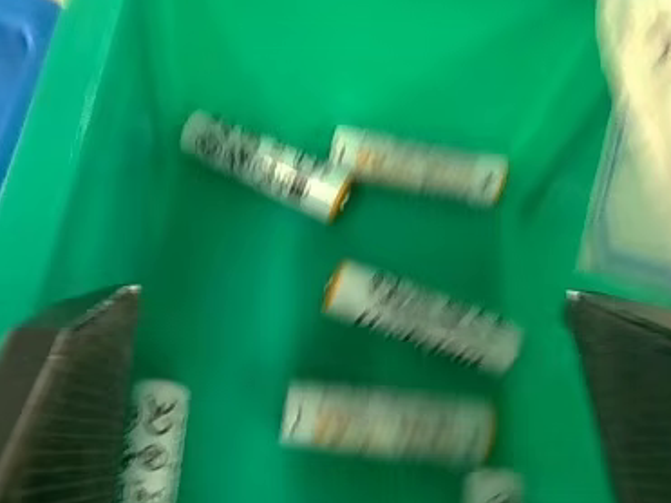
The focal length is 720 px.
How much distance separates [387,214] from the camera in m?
0.217

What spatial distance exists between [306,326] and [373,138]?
0.062 m

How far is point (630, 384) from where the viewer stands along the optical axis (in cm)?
8.6

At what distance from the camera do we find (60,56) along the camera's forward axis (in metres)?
0.128

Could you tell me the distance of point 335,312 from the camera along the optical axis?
0.198 metres

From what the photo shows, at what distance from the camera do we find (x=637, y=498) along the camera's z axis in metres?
0.085

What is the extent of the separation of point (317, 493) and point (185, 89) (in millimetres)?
117

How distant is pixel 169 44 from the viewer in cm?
18.6

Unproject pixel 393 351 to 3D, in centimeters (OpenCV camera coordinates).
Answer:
(1.5, 2.7, 19.6)

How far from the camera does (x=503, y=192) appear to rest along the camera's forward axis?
0.732 ft

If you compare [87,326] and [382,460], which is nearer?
[87,326]

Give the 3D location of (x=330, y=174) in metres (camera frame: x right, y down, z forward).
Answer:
(-0.002, -0.022, 0.209)

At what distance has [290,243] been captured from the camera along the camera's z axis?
0.681 feet

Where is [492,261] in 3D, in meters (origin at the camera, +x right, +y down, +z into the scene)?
(0.045, 0.003, 0.215)

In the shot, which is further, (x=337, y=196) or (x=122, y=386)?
(x=337, y=196)

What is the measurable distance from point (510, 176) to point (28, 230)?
0.502 feet

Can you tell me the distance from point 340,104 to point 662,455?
0.495ft

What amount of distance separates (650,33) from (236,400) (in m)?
0.123

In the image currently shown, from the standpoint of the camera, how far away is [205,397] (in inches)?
7.16

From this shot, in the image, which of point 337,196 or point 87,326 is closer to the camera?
point 87,326

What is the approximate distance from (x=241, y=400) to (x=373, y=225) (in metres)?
0.066
